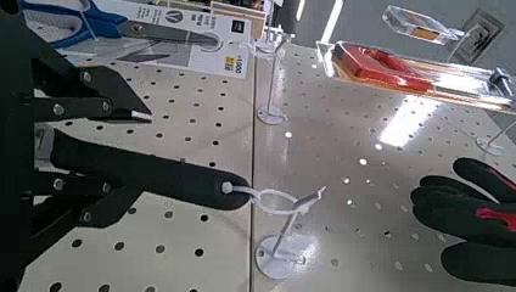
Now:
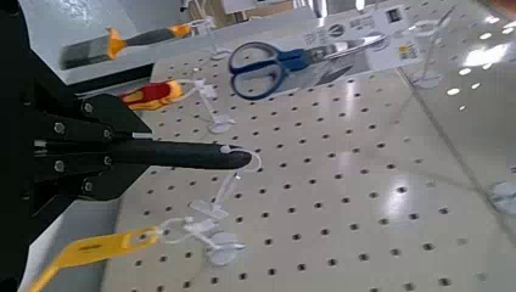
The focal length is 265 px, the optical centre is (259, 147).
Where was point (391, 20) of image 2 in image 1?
[232, 29]
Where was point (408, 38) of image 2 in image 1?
[241, 52]
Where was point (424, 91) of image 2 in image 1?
[261, 124]
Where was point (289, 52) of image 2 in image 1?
[105, 14]
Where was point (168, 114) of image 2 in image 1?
out of view
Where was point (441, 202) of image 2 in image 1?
[203, 240]
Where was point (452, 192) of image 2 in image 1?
[221, 232]
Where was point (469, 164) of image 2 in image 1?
[258, 207]
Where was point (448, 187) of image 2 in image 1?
[221, 226]
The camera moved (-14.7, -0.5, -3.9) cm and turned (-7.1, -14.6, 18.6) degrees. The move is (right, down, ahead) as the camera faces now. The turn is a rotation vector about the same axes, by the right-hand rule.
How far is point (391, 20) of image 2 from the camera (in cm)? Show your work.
Match in image 1: (232, 29)
Lens distortion: small
Without the rotation = (232, 29) rotated by (7.1, 14.6, -18.6) degrees = (255, -6)
Disparity in x = 255 − 391 = -136 px
Pixels from centre = 255 − 259 = -4 px
Depth = (focal length × move right − pixels from centre × move ahead) / disparity = (265 × (-14.7) − (-4) × (-3.9)) / (-136) = (-3895.5 − 15.6) / (-136) = -3911.1 / (-136) = 28.8 cm
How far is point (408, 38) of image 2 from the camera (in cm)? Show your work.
Match in image 1: (241, 52)
Lens distortion: small
Without the rotation = (241, 52) rotated by (7.1, 14.6, -18.6) degrees = (272, 14)
Disparity in x = 272 − 408 = -136 px
Pixels from centre = 272 − 259 = 13 px
Depth = (focal length × move right − pixels from centre × move ahead) / disparity = (265 × (-14.7) − 13 × (-3.9)) / (-136) = (-3895.5 − (-50.7)) / (-136) = -3844.8 / (-136) = 28.3 cm
